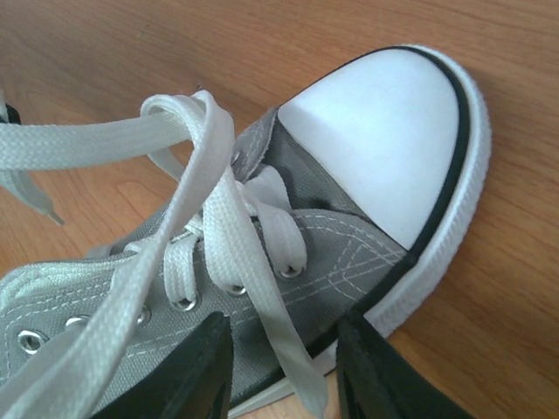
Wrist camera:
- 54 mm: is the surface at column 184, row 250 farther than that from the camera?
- yep
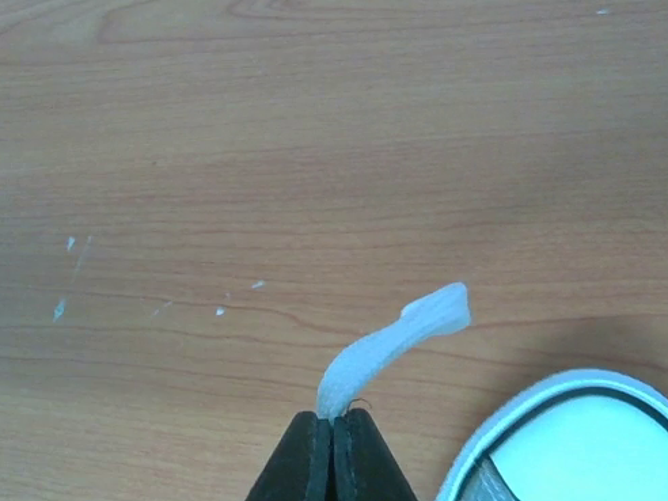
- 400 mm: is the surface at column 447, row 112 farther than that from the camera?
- nope
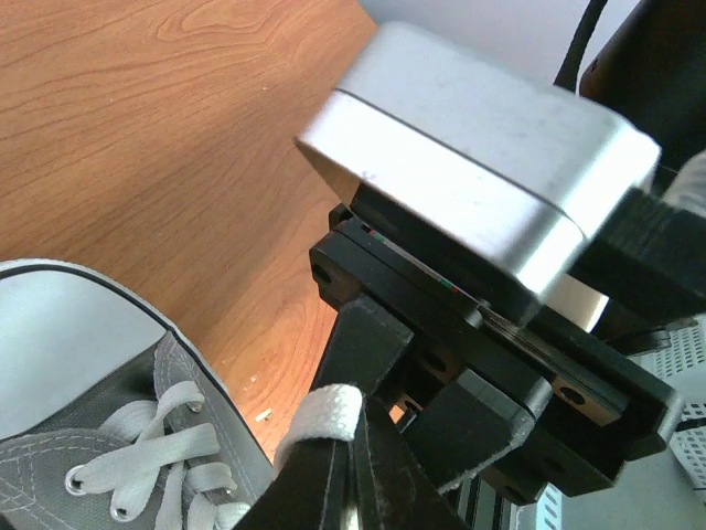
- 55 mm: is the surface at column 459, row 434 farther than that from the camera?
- yep
